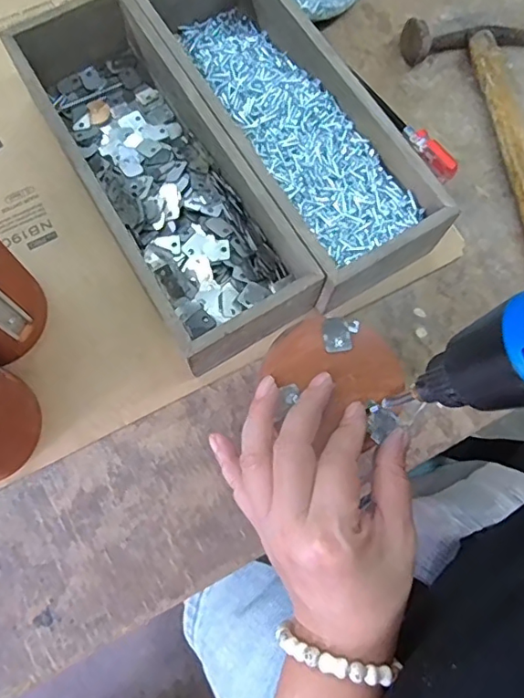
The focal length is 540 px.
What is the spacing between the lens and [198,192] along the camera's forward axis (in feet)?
1.269

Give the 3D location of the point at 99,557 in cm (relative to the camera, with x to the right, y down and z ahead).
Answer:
(-10.8, 13.9, 35.6)

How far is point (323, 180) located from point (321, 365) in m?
0.161

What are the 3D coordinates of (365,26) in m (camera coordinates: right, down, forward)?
(0.092, -0.288, 0.474)

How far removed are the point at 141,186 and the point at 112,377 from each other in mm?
142

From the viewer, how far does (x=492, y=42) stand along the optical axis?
451 millimetres

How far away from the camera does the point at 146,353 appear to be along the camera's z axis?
38.7cm

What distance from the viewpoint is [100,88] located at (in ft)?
1.404

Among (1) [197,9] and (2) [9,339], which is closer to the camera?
(2) [9,339]

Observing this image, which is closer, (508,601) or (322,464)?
(508,601)

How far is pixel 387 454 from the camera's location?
0.276m

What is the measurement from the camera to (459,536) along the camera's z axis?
343 mm

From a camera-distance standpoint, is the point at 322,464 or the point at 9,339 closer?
the point at 322,464

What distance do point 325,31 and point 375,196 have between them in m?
0.197

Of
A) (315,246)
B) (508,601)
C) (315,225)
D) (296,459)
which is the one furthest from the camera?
(315,225)

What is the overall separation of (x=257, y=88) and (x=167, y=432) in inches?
10.27

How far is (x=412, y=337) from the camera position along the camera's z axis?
0.405 meters

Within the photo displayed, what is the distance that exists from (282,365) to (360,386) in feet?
0.142

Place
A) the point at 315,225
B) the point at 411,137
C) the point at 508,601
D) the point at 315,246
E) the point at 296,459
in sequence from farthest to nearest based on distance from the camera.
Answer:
the point at 411,137, the point at 315,225, the point at 315,246, the point at 296,459, the point at 508,601

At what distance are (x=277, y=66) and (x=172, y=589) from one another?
0.386 m

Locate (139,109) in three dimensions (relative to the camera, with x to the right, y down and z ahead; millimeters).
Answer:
(-99, -194, 425)

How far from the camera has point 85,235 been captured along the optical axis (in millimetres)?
407

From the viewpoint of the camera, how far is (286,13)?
1.286 ft
